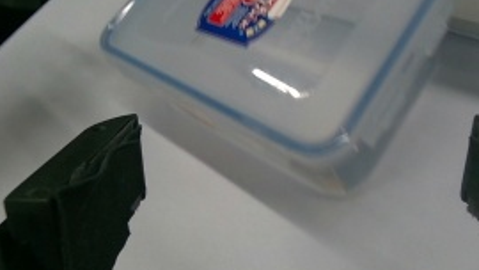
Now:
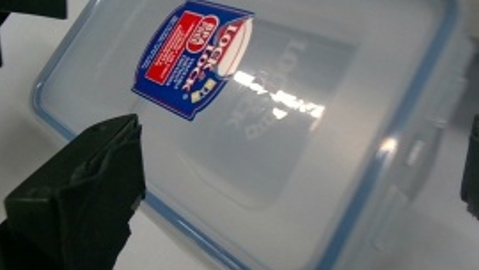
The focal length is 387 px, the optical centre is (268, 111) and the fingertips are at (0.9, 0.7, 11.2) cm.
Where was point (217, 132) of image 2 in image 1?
[265, 55]
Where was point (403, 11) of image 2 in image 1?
out of view
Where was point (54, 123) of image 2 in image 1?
[121, 55]
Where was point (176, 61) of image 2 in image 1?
[233, 10]
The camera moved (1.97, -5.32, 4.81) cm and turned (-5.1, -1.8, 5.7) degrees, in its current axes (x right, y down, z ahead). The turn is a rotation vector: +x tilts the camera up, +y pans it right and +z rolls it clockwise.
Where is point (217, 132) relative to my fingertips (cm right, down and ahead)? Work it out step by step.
In image 1: (265, 55)
Lens distortion: small
Corrected for the turn = (265, 55) rotated by (5.1, 1.8, -5.7) degrees = (270, 19)
Parallax in y = 19 − 132 = -113 px
Pixels from centre = 19 − 111 = -92 px
Depth = (focal length × move down − pixels from centre × move ahead) / parallax = (387 × (-5.32) − (-92) × 4.81) / (-113) = (-2058.84 − (-442.52)) / (-113) = -1616.32 / (-113) = 14.3 cm
Right of the camera = (x − centre x) × depth / focal length = (217 − 268) × 14.3 / 387 = -1.9 cm
Down from the camera = (y − centre y) × depth / focal length = (132 − 111) × 14.3 / 387 = 0.8 cm
From the fingertips = (right, down, depth) − fingertips = (-1.9, 0.8, 14.3) − (0.9, 0.7, 11.2) = (-2.8, 0.1, 3.1) cm
Is that point where the fingertips would close? no
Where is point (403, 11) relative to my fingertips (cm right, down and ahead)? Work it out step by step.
In image 1: out of view, so can't triangulate
Depth ≈ 13.1 cm
Right of the camera = (x − centre x) × depth / focal length = (403 − 268) × 13.1 / 387 = 4.6 cm
Down from the camera = (y − centre y) × depth / focal length = (11 − 111) × 13.1 / 387 = -3.4 cm
From the fingertips = (right, down, depth) − fingertips = (4.6, -3.4, 13.1) − (0.9, 0.7, 11.2) = (3.7, -4.1, 1.9) cm
Is that point where the fingertips would close? no
